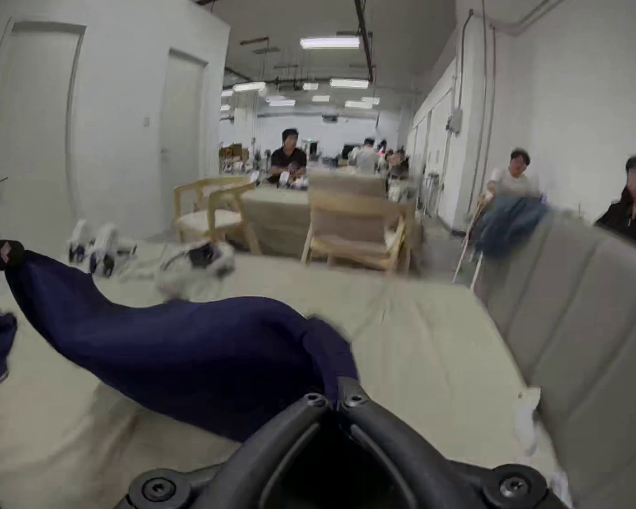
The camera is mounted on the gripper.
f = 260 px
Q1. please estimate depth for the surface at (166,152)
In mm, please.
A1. 2635 mm.

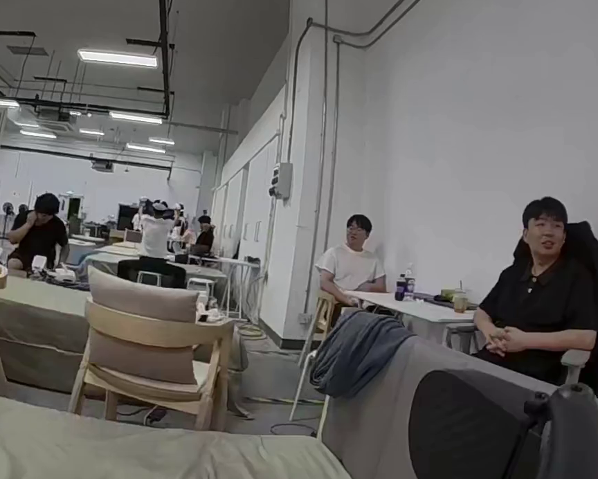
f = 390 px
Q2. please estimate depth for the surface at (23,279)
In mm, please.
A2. 2256 mm.

